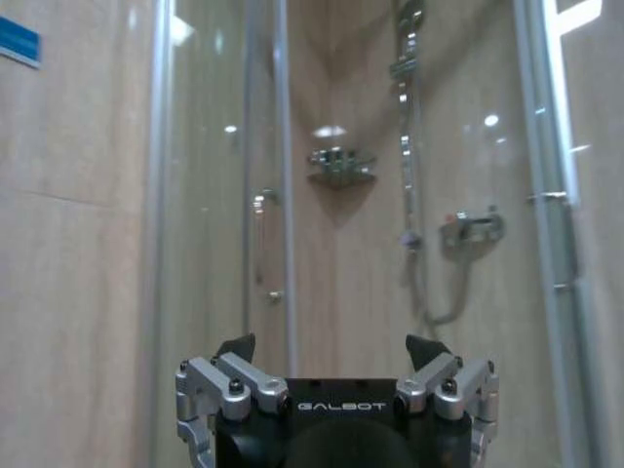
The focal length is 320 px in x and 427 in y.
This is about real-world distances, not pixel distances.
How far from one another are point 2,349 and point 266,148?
1.977 feet

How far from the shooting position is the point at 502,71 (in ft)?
3.611

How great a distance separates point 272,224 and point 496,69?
3.211ft

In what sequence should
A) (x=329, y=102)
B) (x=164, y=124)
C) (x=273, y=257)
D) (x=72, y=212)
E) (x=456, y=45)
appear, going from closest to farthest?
1. (x=273, y=257)
2. (x=72, y=212)
3. (x=164, y=124)
4. (x=456, y=45)
5. (x=329, y=102)

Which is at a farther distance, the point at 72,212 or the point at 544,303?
the point at 544,303

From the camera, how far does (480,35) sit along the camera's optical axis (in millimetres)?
1156

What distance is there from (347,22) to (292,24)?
364 millimetres

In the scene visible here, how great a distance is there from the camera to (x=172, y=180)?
875 mm

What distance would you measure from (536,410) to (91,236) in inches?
50.74

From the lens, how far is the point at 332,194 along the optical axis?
147.3 centimetres

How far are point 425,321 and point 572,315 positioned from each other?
58.9cm

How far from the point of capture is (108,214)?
0.784 m

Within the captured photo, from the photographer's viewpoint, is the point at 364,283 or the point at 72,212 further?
the point at 364,283

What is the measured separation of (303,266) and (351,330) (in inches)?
12.47

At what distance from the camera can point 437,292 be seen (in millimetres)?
1175

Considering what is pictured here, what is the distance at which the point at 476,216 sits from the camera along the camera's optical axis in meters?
1.124

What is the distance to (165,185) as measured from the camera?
2.861ft

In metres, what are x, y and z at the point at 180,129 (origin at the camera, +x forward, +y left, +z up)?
(0.905, 0.384, 0.228)

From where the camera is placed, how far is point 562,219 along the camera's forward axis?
0.647m

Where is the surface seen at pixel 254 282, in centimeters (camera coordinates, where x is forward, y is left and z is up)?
(63.3, 12.0, -7.0)

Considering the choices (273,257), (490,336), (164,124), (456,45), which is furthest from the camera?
(456,45)

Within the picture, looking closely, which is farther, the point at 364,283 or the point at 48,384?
the point at 364,283

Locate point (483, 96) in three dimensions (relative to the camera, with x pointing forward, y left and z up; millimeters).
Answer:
(1137, -607, 376)
